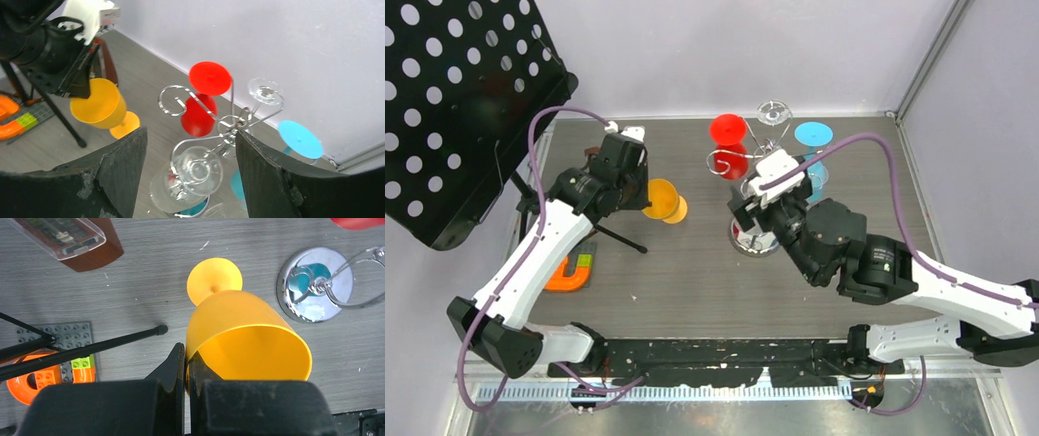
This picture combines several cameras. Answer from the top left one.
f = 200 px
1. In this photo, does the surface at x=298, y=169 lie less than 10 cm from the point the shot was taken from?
yes
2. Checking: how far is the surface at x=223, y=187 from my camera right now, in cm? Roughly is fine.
~58 cm
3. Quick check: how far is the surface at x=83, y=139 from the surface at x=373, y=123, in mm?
~898 mm
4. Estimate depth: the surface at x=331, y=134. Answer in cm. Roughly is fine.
~73 cm
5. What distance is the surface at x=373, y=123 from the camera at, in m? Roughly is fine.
~0.64 m
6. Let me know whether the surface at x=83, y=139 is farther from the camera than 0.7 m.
no
